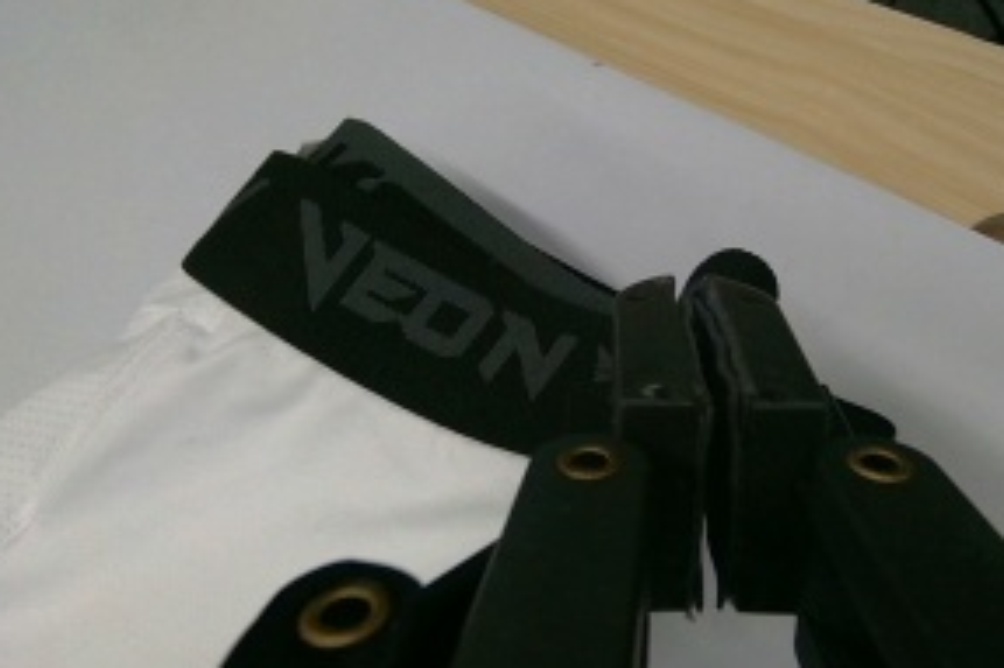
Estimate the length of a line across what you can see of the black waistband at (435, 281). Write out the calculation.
Actual size ≈ 4.6 cm
Edges: (365, 383), (484, 211)
Apparent size = √((484 - 365)² + (383 - 211)²) = 209 px
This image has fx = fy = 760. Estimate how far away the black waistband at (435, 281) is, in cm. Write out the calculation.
Distance = focal length × actual size / apparent size = 760 × 4.6 / 209 = 16.7 cm
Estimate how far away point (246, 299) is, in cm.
16.8
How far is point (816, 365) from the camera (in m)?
0.18
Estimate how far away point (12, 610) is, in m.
0.17
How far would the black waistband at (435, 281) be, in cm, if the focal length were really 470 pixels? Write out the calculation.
Distance = focal length × actual size / apparent size = 470 × 4.6 / 209 = 10.3 cm
